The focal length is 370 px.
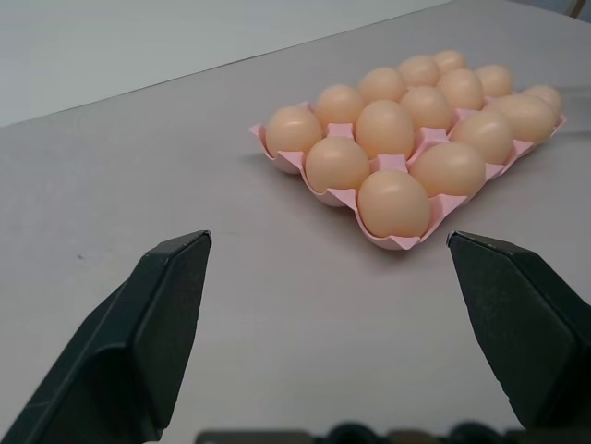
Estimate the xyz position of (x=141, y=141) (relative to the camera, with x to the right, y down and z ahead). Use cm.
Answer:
(-11.3, -6.0, 26.5)

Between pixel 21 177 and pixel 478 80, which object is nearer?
pixel 21 177

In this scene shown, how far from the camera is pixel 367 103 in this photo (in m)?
0.270

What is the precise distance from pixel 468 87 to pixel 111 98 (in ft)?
0.949

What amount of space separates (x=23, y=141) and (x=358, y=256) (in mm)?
248

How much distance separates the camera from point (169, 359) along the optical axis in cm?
7.1

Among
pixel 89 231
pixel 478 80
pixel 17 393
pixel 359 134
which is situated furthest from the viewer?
pixel 478 80

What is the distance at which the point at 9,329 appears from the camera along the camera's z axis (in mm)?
162

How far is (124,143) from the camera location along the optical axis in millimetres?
262

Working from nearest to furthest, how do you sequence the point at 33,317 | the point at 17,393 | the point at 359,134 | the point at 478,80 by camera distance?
the point at 17,393
the point at 33,317
the point at 359,134
the point at 478,80

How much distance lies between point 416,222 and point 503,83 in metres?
0.192

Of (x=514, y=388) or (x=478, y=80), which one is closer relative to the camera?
(x=514, y=388)

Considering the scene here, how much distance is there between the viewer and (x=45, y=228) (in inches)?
8.04

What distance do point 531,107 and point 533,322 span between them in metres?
0.236

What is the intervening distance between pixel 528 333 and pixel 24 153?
301 mm

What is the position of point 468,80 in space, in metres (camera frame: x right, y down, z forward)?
(0.133, -0.110, 0.277)

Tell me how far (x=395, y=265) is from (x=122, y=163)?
191mm

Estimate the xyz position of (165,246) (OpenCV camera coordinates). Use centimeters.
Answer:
(-3.0, 0.5, 8.3)

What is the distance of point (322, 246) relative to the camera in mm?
211

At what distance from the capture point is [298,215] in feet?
0.749

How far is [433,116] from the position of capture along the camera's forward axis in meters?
0.246

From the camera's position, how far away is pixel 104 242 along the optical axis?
0.657ft
